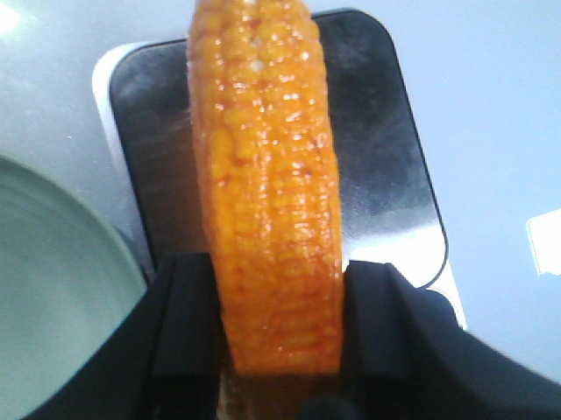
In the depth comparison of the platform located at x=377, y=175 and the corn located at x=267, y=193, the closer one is the corn.
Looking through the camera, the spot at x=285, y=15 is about 0.099 m away.
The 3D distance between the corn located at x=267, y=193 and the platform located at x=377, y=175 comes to 0.122 m.
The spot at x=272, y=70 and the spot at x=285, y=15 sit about 0.014 m from each other.
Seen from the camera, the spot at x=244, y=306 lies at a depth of 0.096 m.
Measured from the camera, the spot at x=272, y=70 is 0.096 m away.
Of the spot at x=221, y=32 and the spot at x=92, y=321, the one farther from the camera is the spot at x=92, y=321.
